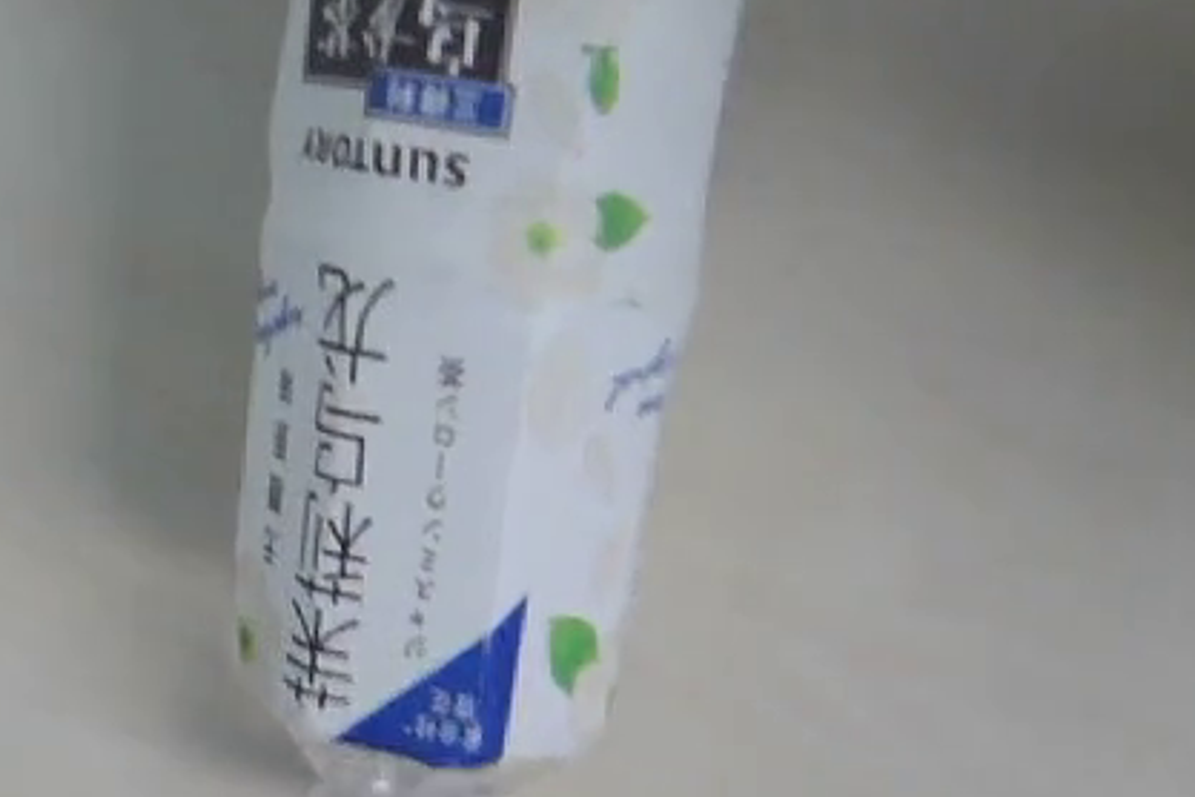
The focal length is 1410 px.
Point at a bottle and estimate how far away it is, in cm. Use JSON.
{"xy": [502, 70], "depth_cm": 17.4}
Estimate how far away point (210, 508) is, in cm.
26.0
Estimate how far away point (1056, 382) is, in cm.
23.3
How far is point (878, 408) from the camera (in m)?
0.238
